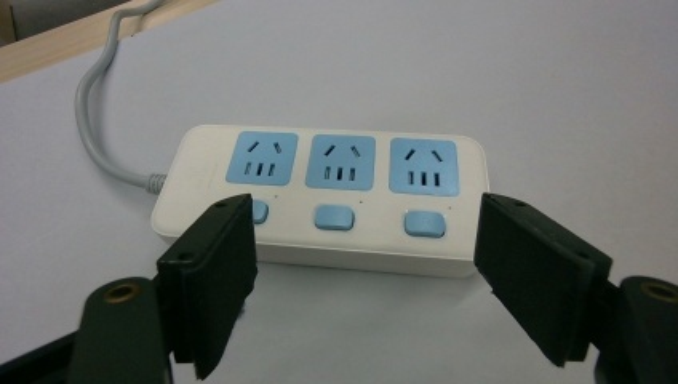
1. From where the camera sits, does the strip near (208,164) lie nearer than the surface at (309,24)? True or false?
true
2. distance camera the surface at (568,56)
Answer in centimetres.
roughly 26.0 centimetres
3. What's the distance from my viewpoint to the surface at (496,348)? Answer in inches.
roughly 6.4 inches
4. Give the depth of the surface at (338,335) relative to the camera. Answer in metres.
roughly 0.168 metres
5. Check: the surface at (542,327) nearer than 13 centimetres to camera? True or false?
true
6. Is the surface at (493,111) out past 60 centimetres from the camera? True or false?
false
